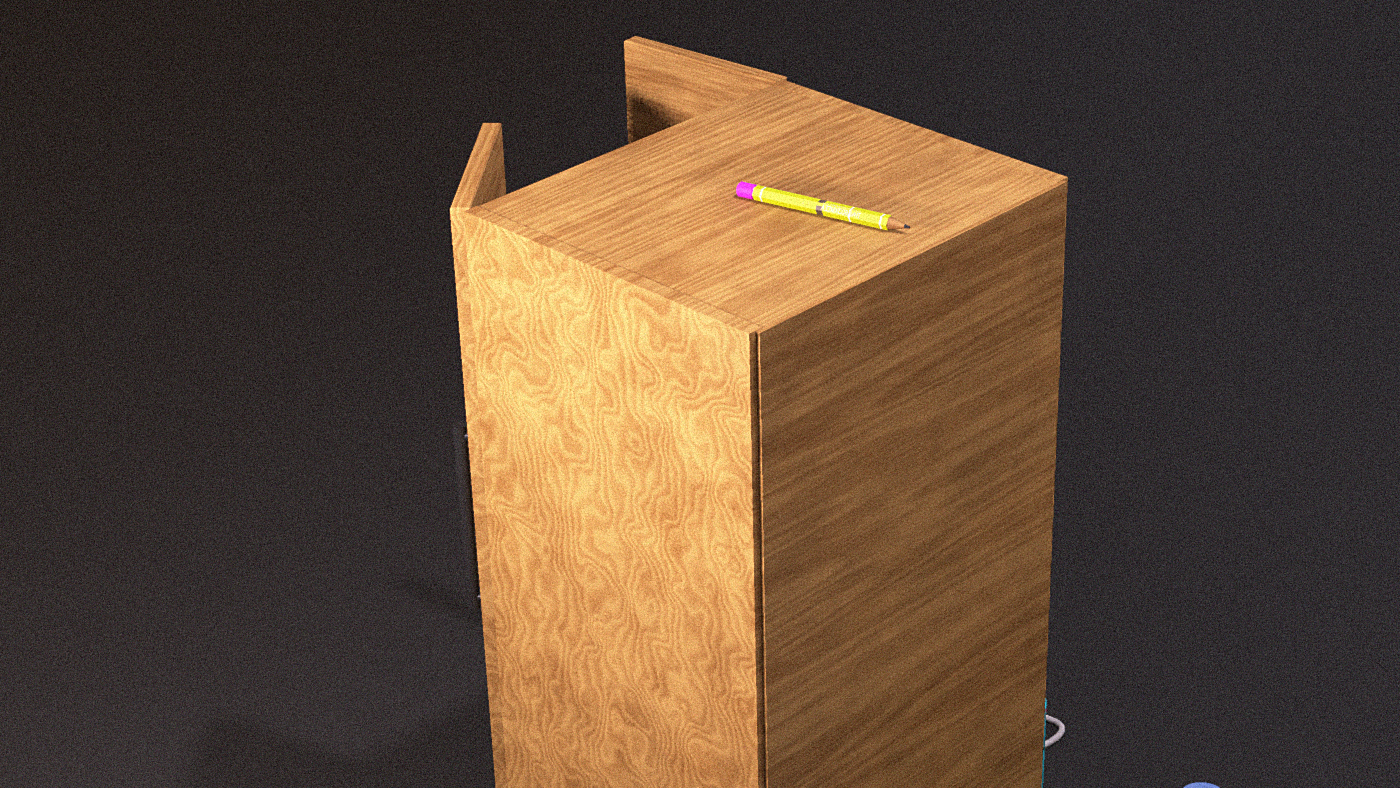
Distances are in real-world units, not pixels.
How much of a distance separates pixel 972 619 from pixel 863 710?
0.120m

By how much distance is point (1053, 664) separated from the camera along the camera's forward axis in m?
2.465

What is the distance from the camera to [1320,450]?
279.7 centimetres

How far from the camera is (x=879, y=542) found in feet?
5.983

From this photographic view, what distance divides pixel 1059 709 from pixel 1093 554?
10.56 inches

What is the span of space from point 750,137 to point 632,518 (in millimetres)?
305

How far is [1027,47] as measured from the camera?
3.829 meters

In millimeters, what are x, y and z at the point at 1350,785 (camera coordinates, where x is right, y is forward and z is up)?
(561, 2293, -338)

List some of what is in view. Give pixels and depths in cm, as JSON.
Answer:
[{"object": "pencil", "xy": [819, 206], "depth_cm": 180.0}]

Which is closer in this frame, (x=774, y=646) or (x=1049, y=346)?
(x=774, y=646)

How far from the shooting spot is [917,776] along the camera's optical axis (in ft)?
6.422

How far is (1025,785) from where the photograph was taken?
2.075 metres

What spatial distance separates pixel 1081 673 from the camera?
8.041 ft

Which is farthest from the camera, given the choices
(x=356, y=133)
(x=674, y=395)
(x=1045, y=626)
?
(x=356, y=133)

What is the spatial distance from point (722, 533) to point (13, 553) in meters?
1.179

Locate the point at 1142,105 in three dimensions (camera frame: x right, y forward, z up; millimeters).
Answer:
(604, 3629, 394)

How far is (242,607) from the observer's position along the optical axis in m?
2.587

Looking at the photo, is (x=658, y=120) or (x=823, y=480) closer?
(x=823, y=480)
